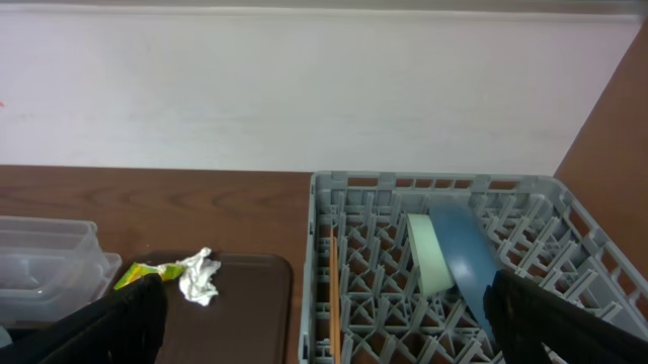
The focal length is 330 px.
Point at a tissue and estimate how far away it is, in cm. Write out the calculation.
Location: (198, 291)
Edge pixels: (197, 253), (203, 306)
Span in pixels = sqrt((203 - 197)^2 + (306 - 253)^2) = 53 px
True span: about 8.5 cm
Distance = focal length * true span / span in pixels = 330 * 8.5 / 53 = 52.9 cm
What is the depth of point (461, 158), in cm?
75.9
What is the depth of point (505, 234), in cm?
63.7
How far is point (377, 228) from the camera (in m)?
0.654
